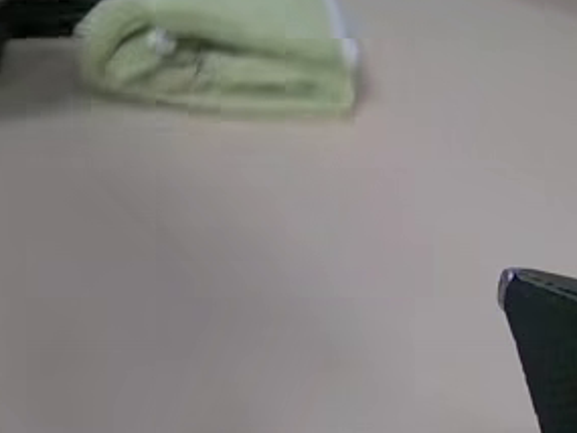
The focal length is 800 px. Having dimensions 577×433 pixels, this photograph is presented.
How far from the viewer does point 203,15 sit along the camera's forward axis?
0.408m

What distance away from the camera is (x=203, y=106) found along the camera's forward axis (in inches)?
16.30

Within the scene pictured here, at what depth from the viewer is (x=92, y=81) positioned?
41.9 centimetres

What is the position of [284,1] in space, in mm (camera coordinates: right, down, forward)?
(-3, -114, 436)

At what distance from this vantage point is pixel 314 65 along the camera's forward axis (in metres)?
0.427

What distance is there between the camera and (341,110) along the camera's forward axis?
0.421 meters

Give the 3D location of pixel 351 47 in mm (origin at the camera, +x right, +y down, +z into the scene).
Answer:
(31, -87, 432)

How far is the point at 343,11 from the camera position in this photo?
1.799 ft

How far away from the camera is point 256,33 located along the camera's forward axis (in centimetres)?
41.4

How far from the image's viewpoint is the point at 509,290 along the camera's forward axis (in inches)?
4.22

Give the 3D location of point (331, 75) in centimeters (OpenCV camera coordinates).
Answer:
(2.1, -7.2, 42.8)

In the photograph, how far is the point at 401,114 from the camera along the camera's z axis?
0.424m
